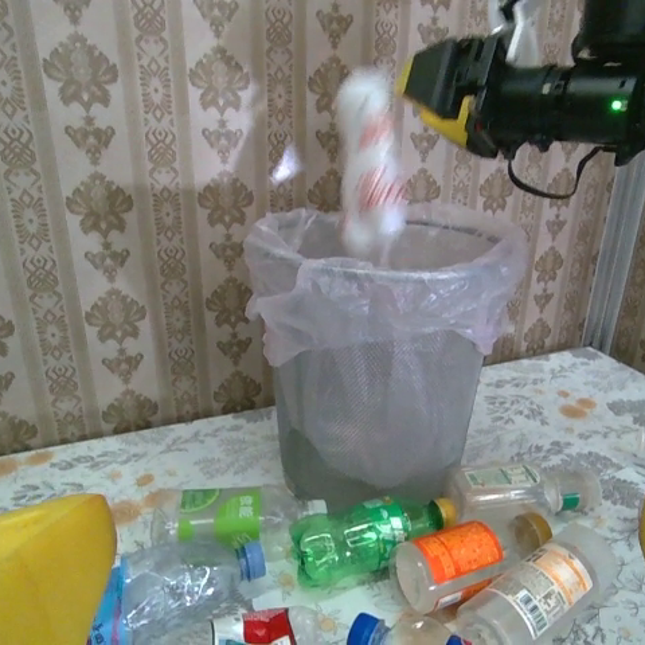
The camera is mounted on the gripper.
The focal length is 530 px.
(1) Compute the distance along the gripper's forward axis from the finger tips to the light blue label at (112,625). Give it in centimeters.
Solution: 17.5 cm.
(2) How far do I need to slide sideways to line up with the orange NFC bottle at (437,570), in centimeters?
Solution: Right 5.7 cm.
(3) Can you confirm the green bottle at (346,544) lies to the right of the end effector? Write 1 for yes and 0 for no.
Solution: 0
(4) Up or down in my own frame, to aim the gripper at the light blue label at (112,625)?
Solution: Down.
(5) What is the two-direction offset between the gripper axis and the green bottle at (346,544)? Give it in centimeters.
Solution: Left 1.8 cm / down 30.5 cm.
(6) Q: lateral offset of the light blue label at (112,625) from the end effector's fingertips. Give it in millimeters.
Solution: Left 187 mm.
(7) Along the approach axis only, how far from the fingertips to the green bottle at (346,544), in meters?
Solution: 0.259 m.
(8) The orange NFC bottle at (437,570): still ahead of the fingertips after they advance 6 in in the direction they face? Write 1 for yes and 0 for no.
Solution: 1
